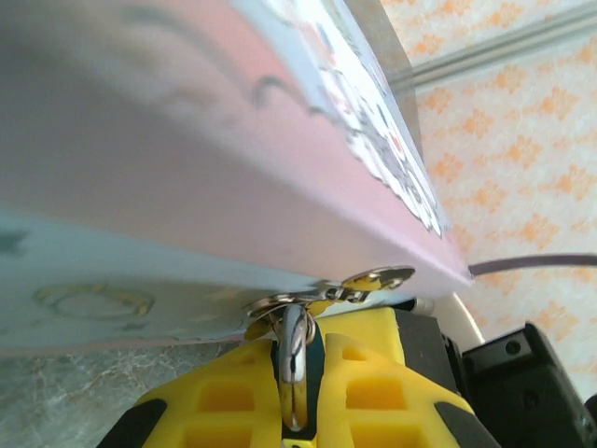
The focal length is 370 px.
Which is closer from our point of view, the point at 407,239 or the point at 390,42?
the point at 407,239

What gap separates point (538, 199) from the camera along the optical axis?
1.994 feet

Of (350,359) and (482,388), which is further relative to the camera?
(482,388)

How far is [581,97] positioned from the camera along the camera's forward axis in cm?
60.1

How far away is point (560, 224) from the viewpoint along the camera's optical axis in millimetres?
586

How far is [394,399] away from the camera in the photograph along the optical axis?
68 mm

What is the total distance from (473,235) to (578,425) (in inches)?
22.85

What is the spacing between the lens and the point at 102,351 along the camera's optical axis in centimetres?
12.0

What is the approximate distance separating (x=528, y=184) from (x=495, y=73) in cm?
22.2

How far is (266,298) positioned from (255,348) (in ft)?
0.04

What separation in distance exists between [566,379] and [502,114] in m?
0.65

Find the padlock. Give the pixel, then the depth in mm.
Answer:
[294,383], 67 mm

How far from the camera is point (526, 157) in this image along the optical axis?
2.061 feet

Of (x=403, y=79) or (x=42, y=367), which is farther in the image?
(x=403, y=79)

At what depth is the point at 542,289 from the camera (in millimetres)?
579

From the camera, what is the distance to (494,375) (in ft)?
0.48

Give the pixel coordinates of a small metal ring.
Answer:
(266, 302)

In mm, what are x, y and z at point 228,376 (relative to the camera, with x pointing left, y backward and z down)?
(13, -72, 30)

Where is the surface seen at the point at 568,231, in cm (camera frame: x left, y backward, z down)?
(-43.7, -57.8, 1.0)
